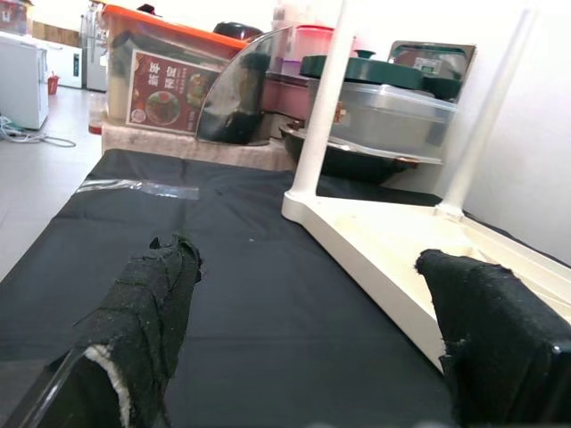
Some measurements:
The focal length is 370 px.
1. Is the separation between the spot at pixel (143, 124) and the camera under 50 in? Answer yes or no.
yes
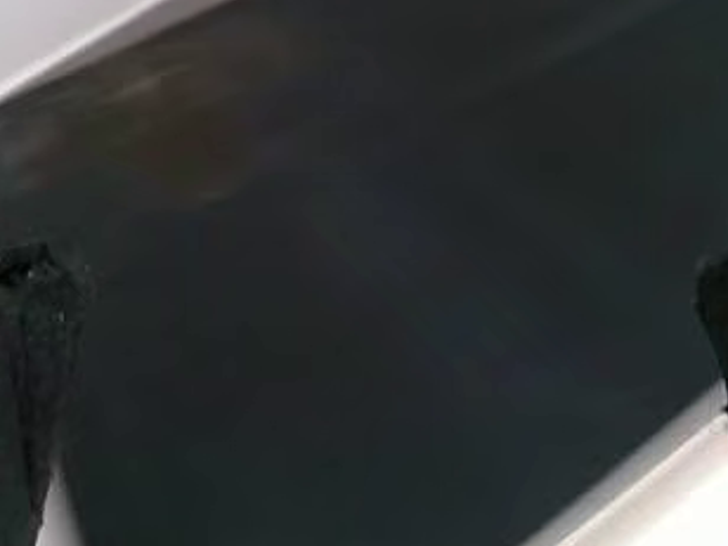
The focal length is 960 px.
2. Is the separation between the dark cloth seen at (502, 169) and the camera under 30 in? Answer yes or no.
yes
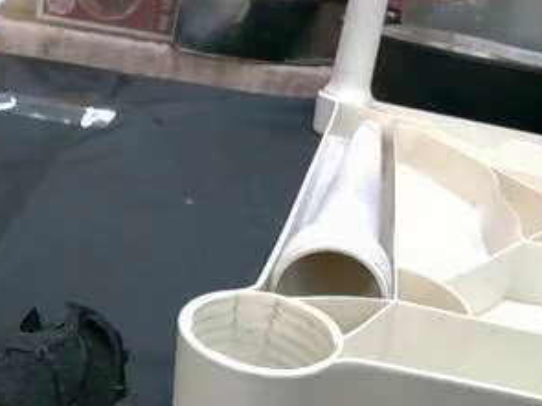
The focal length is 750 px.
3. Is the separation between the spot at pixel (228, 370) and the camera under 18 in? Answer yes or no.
yes
